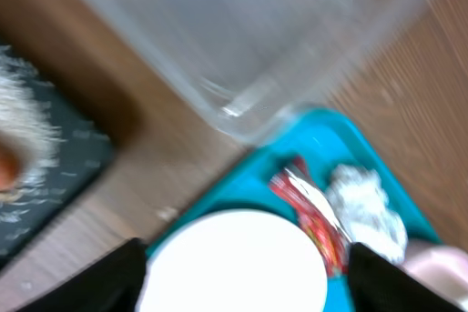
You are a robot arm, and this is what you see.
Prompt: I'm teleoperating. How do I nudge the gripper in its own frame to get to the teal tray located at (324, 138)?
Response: Right: 78 mm, then down: 50 mm, then forward: 204 mm

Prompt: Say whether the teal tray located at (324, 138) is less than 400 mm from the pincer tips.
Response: Yep

